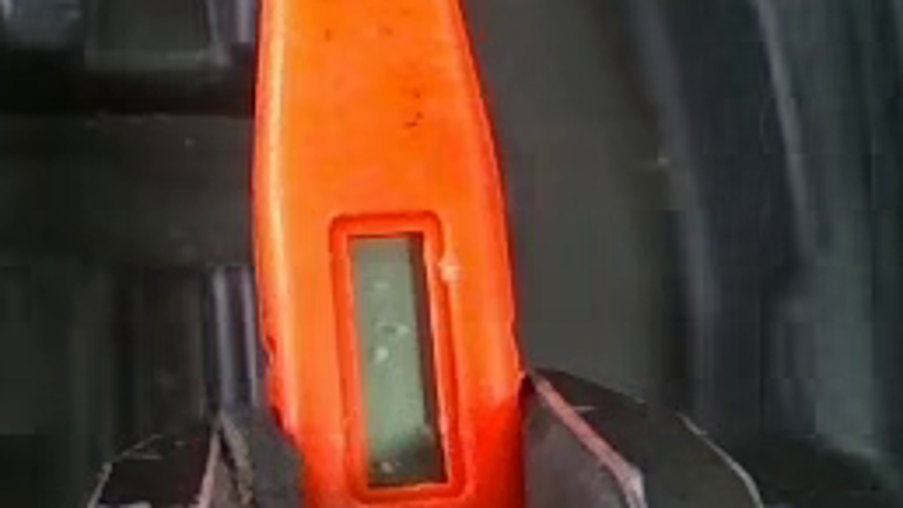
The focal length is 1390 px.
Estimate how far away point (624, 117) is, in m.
0.156
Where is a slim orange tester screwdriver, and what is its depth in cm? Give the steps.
Location: (383, 257)
Opposite edges: (264, 307), (508, 283)
Size in the image = sqrt((508 - 264)**2 + (307 - 283)**2) = 245 px
Actual size ~ 1.7 cm
Depth = focal length * actual size / size in the image = 1390 * 1.7 / 245 = 9.6 cm
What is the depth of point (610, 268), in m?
0.151
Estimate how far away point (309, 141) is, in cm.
9.6
